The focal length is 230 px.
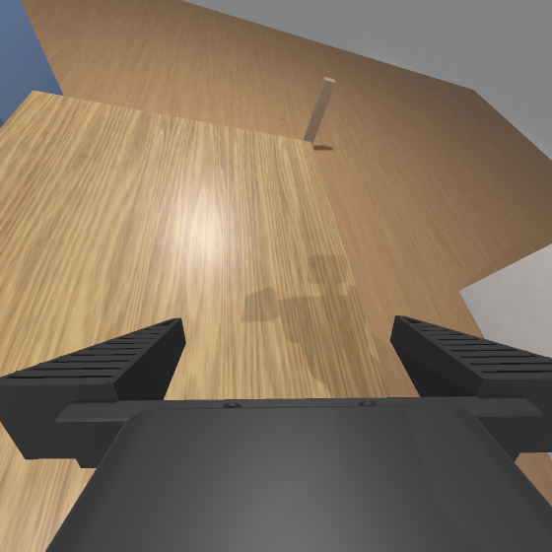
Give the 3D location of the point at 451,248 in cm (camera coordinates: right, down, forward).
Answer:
(122.8, -18.9, 163.3)

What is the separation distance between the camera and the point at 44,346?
0.266 metres

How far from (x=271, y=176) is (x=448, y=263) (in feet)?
5.078

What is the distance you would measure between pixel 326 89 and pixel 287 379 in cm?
181.6

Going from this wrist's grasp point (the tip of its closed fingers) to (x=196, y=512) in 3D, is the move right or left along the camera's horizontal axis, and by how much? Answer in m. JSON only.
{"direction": "left", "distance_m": 0.019}

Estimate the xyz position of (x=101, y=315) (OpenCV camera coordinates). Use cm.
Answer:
(-22.1, 5.0, 29.5)

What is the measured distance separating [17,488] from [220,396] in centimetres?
18.4

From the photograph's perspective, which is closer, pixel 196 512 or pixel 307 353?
pixel 196 512

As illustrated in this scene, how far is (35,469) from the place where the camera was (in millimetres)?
217

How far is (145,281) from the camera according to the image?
0.331 metres

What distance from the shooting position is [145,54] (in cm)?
200.4

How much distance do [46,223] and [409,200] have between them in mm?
2081

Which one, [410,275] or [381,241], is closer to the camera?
[410,275]

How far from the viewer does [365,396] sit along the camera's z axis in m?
0.322

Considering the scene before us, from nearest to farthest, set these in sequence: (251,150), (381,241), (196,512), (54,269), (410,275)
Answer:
(196,512), (54,269), (251,150), (410,275), (381,241)

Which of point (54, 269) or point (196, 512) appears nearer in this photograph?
point (196, 512)

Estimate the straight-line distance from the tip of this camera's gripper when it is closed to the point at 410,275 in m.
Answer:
1.520

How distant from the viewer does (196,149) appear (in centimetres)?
50.5

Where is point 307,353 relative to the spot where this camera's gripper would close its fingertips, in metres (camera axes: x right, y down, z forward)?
(0.038, 0.085, 0.224)

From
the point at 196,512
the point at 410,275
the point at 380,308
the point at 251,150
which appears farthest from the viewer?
the point at 410,275

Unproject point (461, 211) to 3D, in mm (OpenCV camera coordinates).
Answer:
(1528, -531, 1923)

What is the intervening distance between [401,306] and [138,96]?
224.5 centimetres

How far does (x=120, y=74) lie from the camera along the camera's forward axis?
1.762m

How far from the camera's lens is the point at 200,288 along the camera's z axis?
1.133 feet

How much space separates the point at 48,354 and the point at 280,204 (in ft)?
1.358

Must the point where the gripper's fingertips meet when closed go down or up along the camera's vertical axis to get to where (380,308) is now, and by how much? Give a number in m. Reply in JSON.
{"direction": "down", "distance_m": 0.143}

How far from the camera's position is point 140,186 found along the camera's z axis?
0.416 m
